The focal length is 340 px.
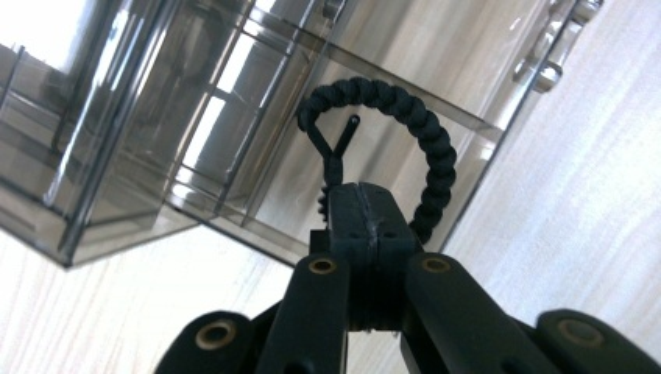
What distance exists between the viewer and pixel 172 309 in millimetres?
187

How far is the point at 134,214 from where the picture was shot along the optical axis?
9.3 centimetres

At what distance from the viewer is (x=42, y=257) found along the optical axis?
196mm

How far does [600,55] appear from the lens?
0.152m

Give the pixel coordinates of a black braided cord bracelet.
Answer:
[426, 130]

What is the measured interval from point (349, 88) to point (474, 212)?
98mm

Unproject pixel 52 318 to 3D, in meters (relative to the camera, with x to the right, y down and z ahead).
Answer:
(-0.164, 0.077, 0.198)

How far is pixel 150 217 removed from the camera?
102 millimetres

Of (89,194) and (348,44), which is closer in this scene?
(89,194)

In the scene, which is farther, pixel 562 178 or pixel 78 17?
pixel 78 17

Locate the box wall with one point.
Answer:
(195,117)

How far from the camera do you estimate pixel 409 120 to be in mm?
104

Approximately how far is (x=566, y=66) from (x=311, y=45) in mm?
119

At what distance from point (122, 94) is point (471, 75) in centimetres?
14.5

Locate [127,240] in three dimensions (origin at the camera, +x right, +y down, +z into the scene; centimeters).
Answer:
(-5.7, 1.5, 9.3)

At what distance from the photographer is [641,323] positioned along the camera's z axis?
15.8 cm

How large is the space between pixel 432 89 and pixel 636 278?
130 mm

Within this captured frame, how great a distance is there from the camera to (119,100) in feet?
0.231

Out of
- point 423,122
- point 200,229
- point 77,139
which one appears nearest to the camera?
point 77,139
